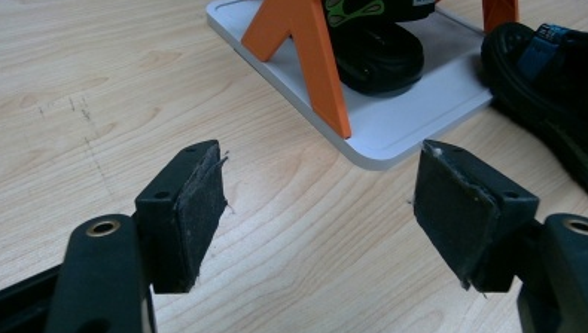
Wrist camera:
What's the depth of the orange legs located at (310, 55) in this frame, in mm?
The orange legs located at (310, 55) sits about 219 mm away.
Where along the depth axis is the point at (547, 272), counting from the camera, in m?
I'd say 0.064 m.
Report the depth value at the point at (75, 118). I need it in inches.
9.5 in.
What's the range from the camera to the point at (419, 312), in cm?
The camera is 17.0 cm from the point at (419, 312).
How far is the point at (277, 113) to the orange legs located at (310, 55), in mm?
Approximately 57 mm.
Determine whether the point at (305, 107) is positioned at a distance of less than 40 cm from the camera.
yes
